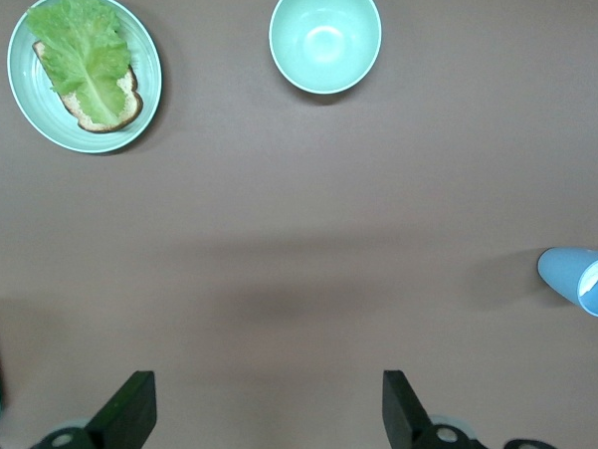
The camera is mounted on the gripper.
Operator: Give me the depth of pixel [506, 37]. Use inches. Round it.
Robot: 20 in
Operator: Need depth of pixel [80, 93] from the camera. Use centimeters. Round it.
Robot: 49 cm
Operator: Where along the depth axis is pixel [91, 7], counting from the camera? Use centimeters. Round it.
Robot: 48 cm
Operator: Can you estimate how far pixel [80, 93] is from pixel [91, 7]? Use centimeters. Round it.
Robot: 10 cm
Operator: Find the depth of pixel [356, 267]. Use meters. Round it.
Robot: 0.57 m
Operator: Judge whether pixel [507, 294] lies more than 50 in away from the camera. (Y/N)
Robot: N
